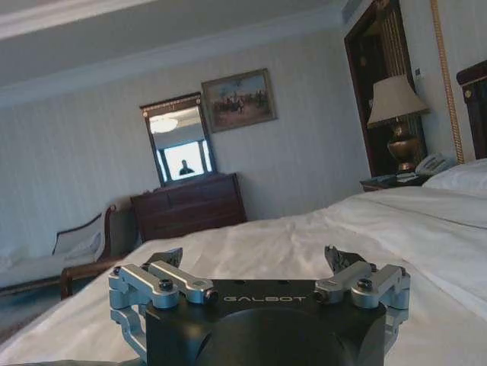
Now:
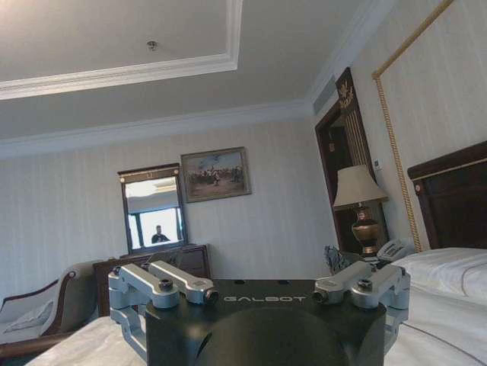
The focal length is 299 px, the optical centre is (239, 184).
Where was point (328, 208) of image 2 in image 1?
[358, 128]
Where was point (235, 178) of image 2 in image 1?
[259, 104]
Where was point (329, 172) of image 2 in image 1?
[360, 89]
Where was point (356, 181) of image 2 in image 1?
[394, 94]
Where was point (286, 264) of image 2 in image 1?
[316, 188]
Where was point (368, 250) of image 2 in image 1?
[405, 167]
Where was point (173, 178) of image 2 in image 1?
[196, 108]
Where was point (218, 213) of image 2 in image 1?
[245, 141]
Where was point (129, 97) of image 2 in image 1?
[141, 22]
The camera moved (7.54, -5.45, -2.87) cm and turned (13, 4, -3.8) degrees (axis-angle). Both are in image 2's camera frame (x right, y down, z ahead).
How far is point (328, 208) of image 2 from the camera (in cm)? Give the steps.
Same point in image 1: (358, 128)
Lens distortion: small
With the camera's turn undone = (358, 128) rotated by (-13, -4, 3.8) degrees = (334, 204)
Shift in x = 334 − 328 = 6 px, too small to triangulate
Depth by eye ≈ 372.4 cm
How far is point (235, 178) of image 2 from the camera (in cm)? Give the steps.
Same point in image 1: (259, 104)
Lens distortion: small
With the camera's turn undone = (259, 104) rotated by (-13, -4, 3.8) degrees = (241, 175)
Shift in x = 241 − 235 = 6 px, too small to triangulate
Depth by eye ≈ 372.9 cm
